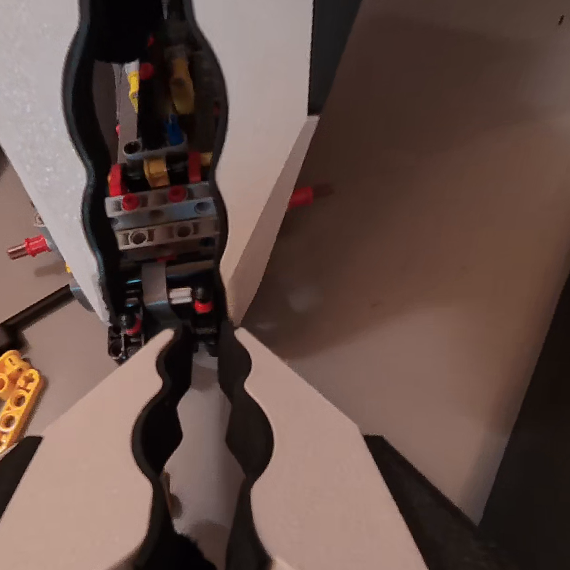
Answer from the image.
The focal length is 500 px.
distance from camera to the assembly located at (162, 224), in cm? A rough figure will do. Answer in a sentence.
From the viewpoint of this photo, the assembly located at (162, 224) is 17 cm away.
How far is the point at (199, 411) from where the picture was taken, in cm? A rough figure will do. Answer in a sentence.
The distance between the lens and the point at (199, 411) is 16 cm.
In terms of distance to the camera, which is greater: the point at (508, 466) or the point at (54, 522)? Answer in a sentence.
Of the two, the point at (508, 466) and the point at (54, 522), the farther is the point at (508, 466).
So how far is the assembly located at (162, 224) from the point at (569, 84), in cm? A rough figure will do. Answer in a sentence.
The point at (569, 84) lies at a distance from the assembly located at (162, 224) of about 17 cm.
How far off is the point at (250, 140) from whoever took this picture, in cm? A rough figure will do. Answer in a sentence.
The camera sees the point at (250, 140) at a depth of 13 cm.
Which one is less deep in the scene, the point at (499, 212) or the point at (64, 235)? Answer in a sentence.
Of the two, the point at (499, 212) and the point at (64, 235), the one nearest the camera is the point at (64, 235).
